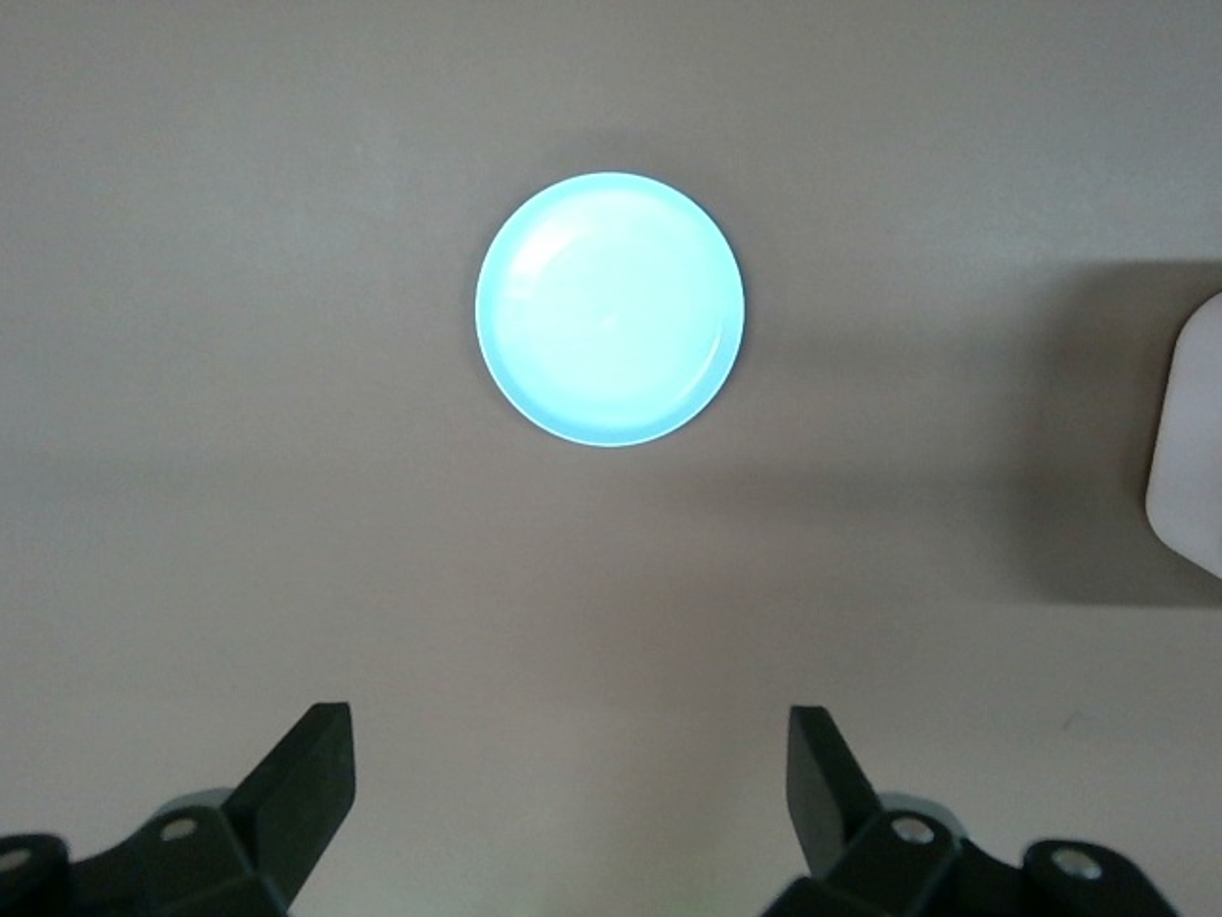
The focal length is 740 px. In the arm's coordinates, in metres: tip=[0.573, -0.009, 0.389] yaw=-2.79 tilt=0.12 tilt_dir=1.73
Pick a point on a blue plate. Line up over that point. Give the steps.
Blue plate: at (608, 295)
Spot straight below the gripper: (614, 445)
Error right in the image ≈ -0.003 m
Error up in the image ≈ 0.105 m
Image right, in the arm's axes = (cos(yaw), sin(yaw)) = (cos(-2.79), sin(-2.79)) = (-0.939, -0.344)
Image up, in the arm's axes = (-sin(yaw), cos(yaw)) = (0.344, -0.939)
Move = error right · image right + error up · image up = -0.003 · (-0.939, -0.344) + 0.105 · (0.344, -0.939) = (0.039, -0.098) m
Goal = tip + move = (0.573, -0.009) + (0.039, -0.098) = (0.612, -0.107) m
Length of the move = √(0.039² + (-0.098)²) = 0.105 m
Lined up already (within 0.02 m)? 0.105 ≥ 0.02, so no
